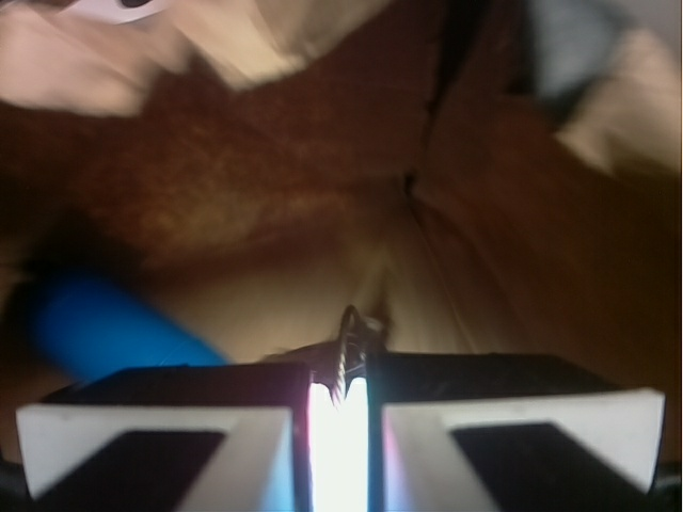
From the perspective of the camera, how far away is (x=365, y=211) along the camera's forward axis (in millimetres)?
162

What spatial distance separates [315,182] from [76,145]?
0.085m

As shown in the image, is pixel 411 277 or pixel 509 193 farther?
pixel 411 277

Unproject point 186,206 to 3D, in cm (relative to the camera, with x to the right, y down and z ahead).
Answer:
(-5.7, -2.3, 14.3)

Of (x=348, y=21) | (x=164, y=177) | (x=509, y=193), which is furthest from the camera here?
(x=164, y=177)

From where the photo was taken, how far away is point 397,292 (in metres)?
0.147

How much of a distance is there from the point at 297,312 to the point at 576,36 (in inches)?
4.75

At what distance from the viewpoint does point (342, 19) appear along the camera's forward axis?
0.177ft

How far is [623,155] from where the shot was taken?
54 millimetres

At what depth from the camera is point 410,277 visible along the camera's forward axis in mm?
150

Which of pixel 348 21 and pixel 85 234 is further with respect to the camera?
pixel 85 234

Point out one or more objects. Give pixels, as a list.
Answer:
- silver keys (351, 346)

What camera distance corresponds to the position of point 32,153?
0.081 meters

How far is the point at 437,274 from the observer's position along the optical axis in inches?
5.89

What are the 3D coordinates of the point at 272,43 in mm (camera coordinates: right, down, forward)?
(-9, -36, 57)

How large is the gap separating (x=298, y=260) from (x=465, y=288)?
0.071 metres

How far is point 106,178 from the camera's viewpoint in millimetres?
117

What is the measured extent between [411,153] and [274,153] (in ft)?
0.166
